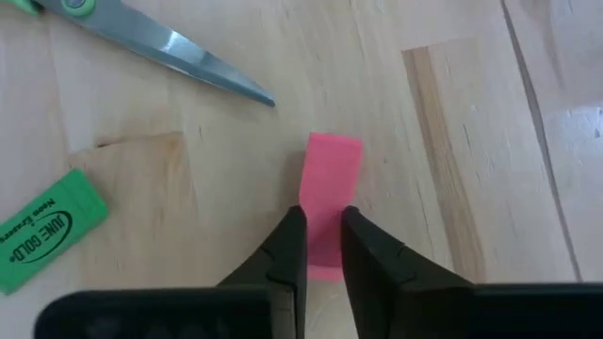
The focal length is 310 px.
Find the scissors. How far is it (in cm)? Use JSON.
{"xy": [105, 17], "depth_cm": 10.7}
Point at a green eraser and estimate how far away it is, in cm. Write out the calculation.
Position in the image: (66, 212)
Endpoints: (24, 209), (59, 254)
Apparent size = sqrt((59 - 24)^2 + (254 - 209)^2) = 57 px
Actual size: about 2.0 cm
Depth = focal length * actual size / apparent size = 310 * 2.0 / 57 = 10.9 cm
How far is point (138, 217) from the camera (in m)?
0.107
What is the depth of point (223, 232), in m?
0.107
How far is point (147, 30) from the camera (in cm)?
10.7
